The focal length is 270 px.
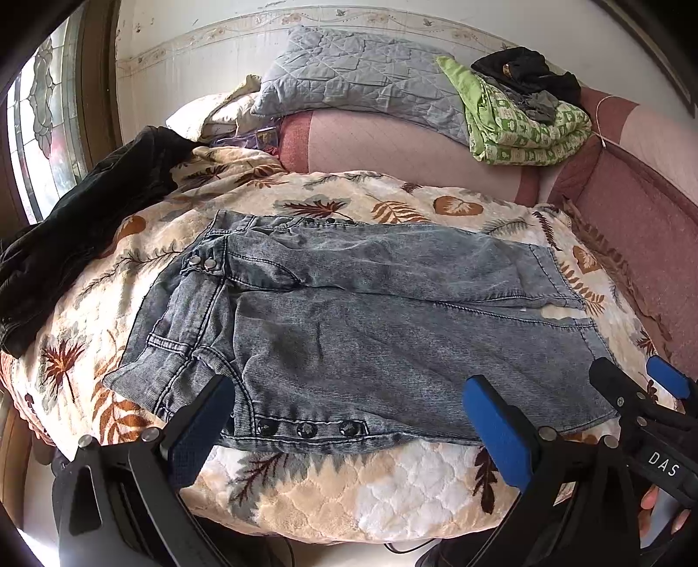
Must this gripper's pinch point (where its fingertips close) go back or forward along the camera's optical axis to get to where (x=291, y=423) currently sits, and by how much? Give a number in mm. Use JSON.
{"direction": "forward", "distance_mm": 57}

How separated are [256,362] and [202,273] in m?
0.15

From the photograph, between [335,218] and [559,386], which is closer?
[559,386]

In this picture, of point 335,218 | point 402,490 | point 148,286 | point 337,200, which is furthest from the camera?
point 337,200

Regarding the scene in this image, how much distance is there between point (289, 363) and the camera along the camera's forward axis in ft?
0.71

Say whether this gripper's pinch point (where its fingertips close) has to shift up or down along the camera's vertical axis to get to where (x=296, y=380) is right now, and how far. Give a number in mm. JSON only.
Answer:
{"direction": "down", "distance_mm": 30}

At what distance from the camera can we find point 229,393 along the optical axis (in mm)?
100

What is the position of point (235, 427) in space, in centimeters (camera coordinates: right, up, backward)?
(-8.5, -9.6, -17.5)

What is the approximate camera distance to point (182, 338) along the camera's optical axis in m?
0.22

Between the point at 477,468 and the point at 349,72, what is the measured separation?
0.80 m

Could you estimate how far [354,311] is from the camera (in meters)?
0.29

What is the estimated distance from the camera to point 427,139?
595 mm

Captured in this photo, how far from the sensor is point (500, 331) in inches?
11.32

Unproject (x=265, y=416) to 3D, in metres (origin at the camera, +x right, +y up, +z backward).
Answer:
(-0.063, -0.089, -0.185)

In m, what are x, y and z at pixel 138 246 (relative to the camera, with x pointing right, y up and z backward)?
(-0.351, 0.091, -0.343)

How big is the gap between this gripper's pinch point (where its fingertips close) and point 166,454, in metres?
0.09

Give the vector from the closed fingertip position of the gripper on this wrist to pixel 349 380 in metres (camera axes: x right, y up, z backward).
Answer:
(0.002, -0.034, -0.093)

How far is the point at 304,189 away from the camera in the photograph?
0.54m

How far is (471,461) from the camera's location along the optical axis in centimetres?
18.4

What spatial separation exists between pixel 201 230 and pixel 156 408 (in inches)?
12.19

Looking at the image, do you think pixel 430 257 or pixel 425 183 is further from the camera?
pixel 425 183

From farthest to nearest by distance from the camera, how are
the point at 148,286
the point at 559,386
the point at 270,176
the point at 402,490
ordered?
1. the point at 270,176
2. the point at 148,286
3. the point at 559,386
4. the point at 402,490

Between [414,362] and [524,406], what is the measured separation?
0.422 ft

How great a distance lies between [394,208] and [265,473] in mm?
466

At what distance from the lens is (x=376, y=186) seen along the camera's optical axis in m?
0.57

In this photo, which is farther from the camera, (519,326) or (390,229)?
(390,229)

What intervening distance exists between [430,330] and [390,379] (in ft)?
0.24
